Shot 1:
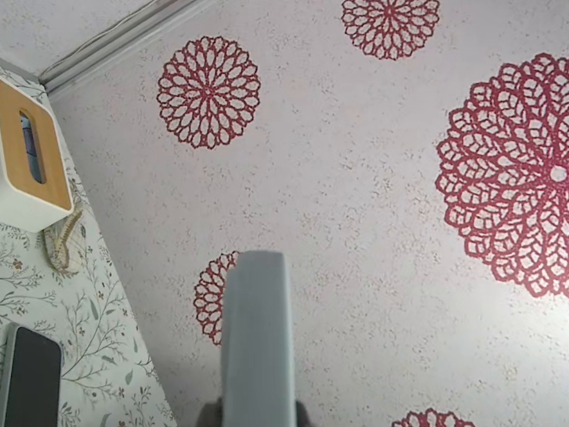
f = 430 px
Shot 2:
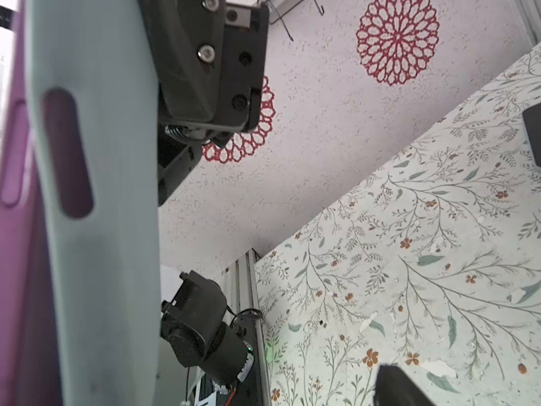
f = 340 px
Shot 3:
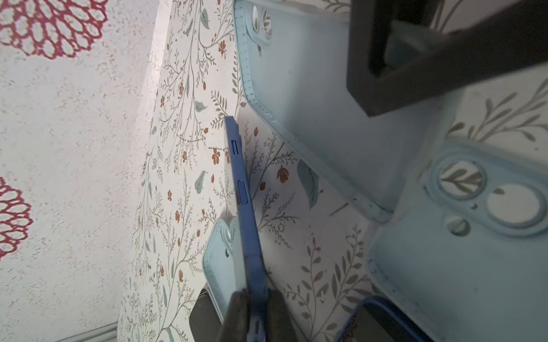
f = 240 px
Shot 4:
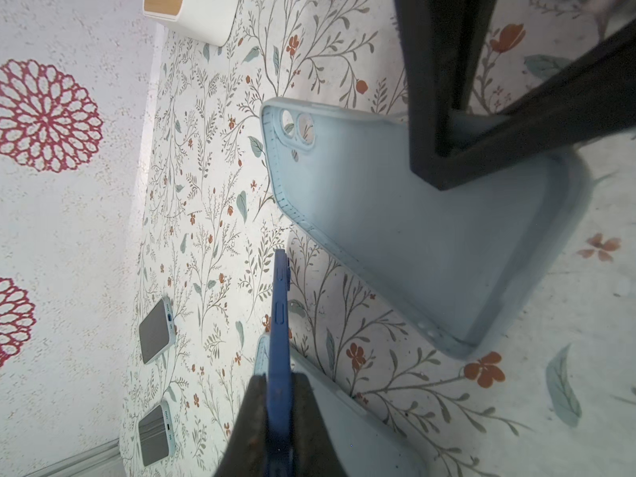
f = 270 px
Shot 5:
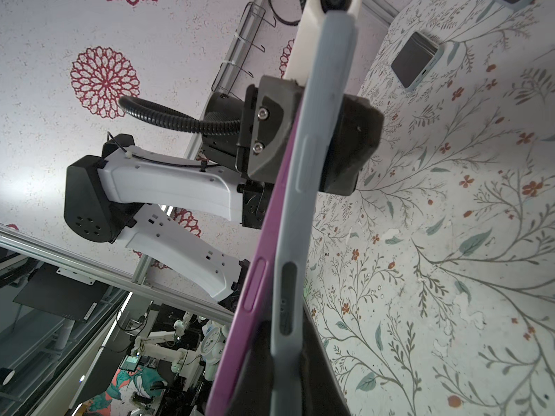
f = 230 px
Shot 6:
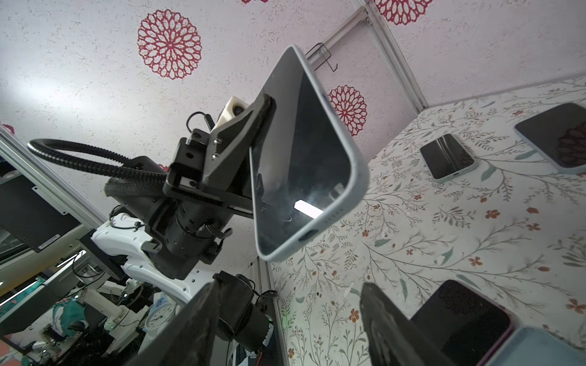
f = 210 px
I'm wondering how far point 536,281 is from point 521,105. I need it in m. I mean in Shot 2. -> Approximately 0.337 m
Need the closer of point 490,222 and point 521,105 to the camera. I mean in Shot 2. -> Point 490,222
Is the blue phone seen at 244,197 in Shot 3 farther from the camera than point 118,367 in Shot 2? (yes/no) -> Yes
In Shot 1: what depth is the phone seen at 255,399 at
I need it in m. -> Approximately 0.069 m
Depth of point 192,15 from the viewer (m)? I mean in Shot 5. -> Approximately 0.639 m
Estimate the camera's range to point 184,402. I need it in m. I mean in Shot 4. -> Approximately 0.372 m
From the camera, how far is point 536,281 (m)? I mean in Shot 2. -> Approximately 0.325 m
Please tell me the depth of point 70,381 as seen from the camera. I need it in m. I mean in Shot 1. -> Approximately 0.538 m
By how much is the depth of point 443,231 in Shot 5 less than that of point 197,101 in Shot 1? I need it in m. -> 0.587 m
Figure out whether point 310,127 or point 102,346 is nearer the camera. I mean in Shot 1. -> Point 102,346
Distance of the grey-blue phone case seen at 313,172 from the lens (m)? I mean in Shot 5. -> Approximately 0.075 m
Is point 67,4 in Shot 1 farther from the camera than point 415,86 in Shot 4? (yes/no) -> Yes
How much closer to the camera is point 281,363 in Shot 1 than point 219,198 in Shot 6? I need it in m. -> 0.120 m
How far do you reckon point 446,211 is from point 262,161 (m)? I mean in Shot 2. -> Approximately 0.376 m
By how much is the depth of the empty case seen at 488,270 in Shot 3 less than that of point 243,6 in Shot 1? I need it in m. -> 0.712 m
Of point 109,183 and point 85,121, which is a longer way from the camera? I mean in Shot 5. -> Point 85,121
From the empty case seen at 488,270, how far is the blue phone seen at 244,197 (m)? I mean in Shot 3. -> Approximately 0.104 m
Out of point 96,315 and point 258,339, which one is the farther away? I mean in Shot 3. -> Point 96,315
